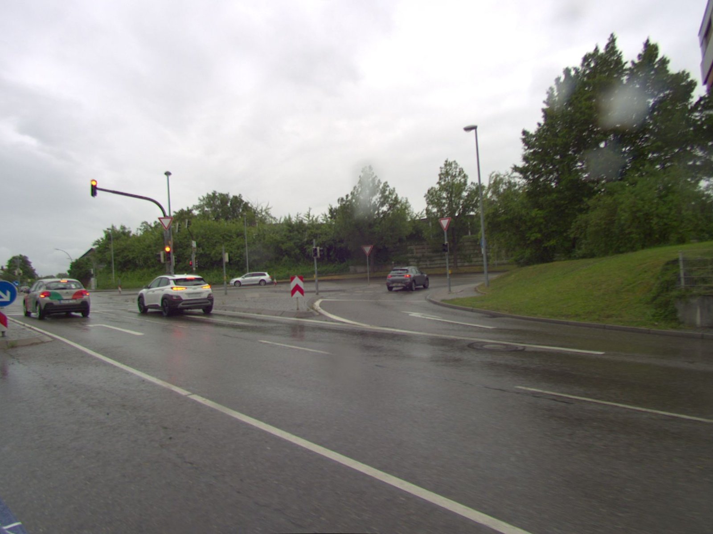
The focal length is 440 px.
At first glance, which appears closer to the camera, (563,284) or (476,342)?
(476,342)

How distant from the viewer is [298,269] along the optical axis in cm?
5715

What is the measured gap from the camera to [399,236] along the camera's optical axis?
5337 cm

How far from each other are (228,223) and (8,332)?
60.1m

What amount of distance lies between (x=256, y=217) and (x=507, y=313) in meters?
58.4

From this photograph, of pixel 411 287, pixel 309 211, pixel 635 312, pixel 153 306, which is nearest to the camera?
pixel 635 312

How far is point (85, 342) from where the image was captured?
1003 cm

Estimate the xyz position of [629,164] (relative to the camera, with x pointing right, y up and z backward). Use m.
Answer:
(11.45, 4.21, -19.47)

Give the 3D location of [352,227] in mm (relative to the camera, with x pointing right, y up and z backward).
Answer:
(-526, 4291, -49066)

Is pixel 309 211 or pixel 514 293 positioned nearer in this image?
pixel 514 293

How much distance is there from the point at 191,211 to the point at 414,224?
116 ft

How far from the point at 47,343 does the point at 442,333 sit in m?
9.26

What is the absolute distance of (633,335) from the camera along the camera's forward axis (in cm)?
1159

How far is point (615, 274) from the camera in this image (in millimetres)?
14264

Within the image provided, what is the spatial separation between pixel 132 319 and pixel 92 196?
10.2 metres

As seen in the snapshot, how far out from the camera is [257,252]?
56591mm

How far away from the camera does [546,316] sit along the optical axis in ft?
44.8

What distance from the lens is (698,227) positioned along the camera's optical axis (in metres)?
16.6

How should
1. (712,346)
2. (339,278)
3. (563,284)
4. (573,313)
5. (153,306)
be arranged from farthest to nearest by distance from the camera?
1. (339,278)
2. (153,306)
3. (563,284)
4. (573,313)
5. (712,346)

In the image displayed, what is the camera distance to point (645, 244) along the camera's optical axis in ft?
56.9

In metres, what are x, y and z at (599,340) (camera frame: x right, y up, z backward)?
(6.67, -1.97, -12.75)

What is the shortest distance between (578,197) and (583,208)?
3.44ft

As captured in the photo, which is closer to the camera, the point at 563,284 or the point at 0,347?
the point at 0,347
